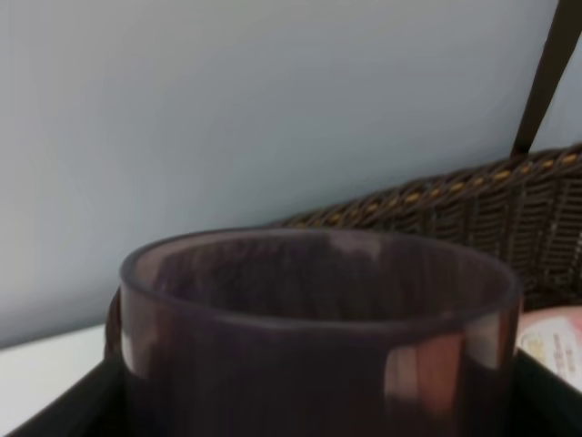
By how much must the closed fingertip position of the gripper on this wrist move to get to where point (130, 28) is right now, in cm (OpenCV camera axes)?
(-8.8, -12.9, 16.0)

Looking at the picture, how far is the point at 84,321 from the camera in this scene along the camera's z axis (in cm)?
42.8

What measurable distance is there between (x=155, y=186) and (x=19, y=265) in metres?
0.109

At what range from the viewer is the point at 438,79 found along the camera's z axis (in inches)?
14.02

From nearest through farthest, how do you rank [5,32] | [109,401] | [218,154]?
[109,401]
[5,32]
[218,154]

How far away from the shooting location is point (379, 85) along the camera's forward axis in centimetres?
34.8

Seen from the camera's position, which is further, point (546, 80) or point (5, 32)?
point (546, 80)

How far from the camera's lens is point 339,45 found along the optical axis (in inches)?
12.59

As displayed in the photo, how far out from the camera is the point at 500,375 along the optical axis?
108 millimetres

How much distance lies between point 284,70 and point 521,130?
7.10 inches

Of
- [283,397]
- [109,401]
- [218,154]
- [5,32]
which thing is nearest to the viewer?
[283,397]

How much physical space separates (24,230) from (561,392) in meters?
0.340

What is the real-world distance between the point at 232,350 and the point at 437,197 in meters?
0.234

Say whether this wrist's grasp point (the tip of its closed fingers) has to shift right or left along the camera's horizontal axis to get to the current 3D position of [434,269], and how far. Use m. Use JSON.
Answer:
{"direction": "right", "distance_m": 0.034}

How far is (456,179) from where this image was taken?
11.84 inches

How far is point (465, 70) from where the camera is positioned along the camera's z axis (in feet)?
1.167

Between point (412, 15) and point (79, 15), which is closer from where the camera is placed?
point (79, 15)

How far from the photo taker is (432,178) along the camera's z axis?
0.306 m

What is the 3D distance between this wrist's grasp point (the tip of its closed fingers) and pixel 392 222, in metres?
0.195

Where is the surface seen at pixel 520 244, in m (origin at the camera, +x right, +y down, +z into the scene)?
(0.132, 0.013, 0.327)

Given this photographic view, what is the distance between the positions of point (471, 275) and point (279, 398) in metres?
0.079

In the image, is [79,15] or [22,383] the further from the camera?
[22,383]

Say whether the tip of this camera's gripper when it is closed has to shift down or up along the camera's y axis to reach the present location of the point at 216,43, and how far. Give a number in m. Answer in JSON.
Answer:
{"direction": "up", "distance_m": 0.127}

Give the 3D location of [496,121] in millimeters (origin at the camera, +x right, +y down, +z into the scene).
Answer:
(143, -71, 394)

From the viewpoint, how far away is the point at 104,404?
0.104m

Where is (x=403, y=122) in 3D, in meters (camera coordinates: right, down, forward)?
(0.073, -0.068, 0.375)

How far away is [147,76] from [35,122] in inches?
2.63
